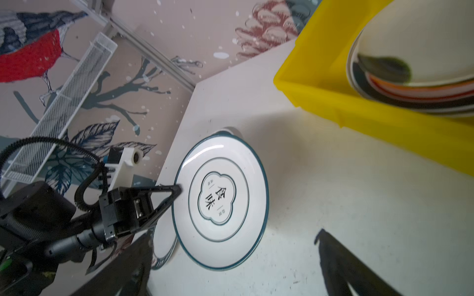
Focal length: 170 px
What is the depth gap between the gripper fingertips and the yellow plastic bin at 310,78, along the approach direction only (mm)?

269 mm

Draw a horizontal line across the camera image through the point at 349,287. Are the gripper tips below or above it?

above

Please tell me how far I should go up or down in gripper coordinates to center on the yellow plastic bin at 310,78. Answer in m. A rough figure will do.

up by 0.05 m

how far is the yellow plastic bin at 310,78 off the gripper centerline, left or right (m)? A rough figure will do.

right by 0.14 m

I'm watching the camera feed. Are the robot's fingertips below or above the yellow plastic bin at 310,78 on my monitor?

below

